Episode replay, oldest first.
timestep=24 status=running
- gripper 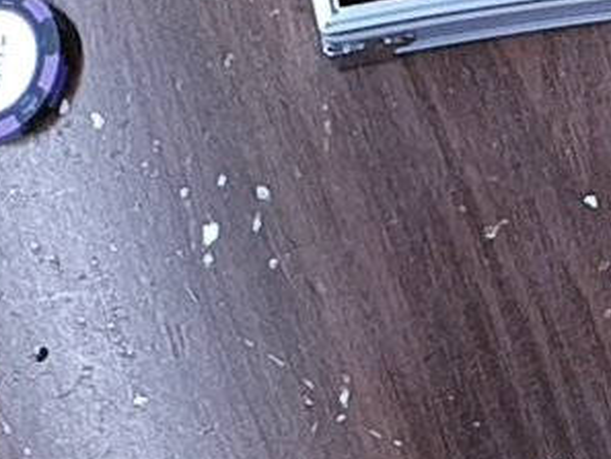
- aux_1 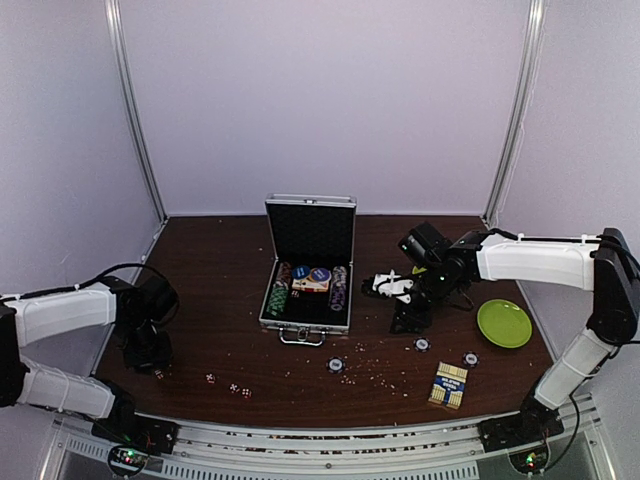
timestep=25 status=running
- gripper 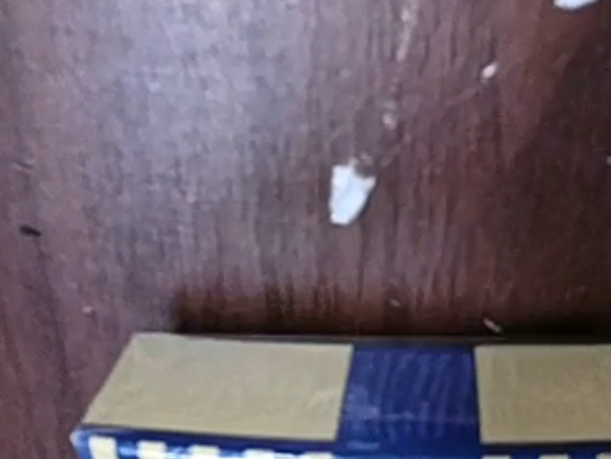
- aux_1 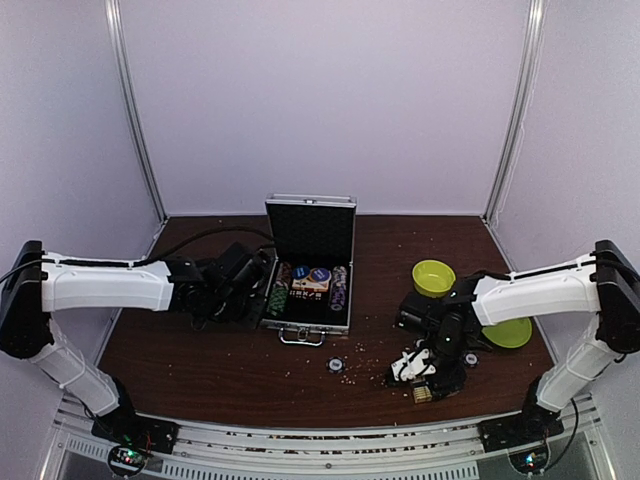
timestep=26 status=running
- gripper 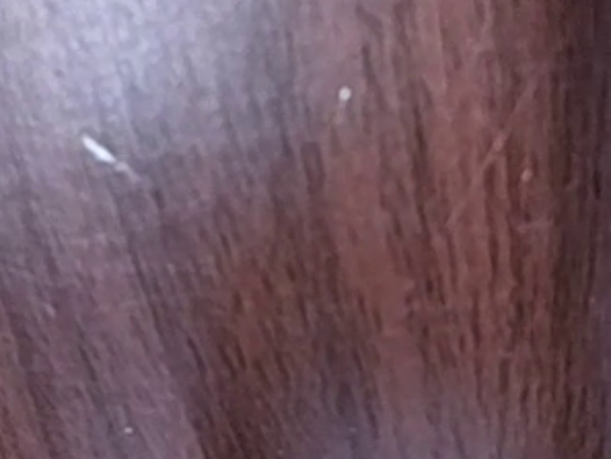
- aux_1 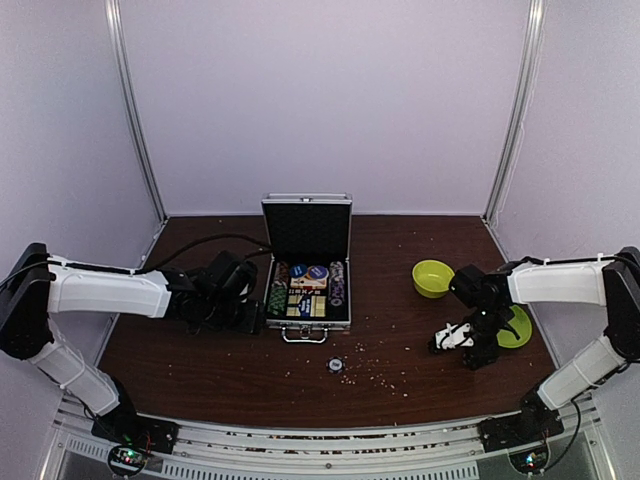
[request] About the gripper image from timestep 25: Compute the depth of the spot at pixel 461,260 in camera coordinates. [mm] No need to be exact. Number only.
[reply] 74
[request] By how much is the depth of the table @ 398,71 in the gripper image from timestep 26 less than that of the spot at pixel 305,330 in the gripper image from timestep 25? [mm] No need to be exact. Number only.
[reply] 28
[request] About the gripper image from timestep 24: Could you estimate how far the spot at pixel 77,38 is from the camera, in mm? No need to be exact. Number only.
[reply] 168
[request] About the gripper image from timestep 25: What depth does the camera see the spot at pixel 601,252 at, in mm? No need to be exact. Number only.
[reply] 71
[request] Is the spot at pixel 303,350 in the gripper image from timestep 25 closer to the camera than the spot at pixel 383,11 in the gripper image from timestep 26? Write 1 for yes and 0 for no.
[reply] 0
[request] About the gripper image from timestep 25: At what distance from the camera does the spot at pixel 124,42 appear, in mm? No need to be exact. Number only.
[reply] 71
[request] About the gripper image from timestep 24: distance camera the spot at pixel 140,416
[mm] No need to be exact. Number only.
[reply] 165
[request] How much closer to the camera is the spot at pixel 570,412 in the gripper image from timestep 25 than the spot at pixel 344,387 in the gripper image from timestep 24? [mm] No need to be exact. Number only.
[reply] 103
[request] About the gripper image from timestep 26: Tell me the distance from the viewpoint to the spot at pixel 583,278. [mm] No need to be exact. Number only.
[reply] 61
